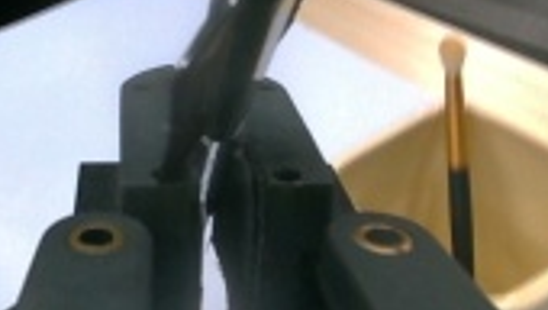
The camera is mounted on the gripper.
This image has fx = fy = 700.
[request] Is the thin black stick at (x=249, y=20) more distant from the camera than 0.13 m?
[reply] no
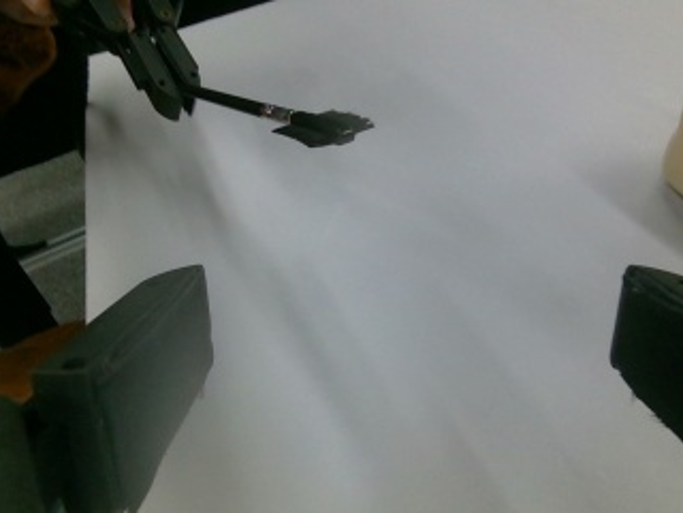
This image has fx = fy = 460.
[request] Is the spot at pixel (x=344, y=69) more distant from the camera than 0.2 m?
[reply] yes
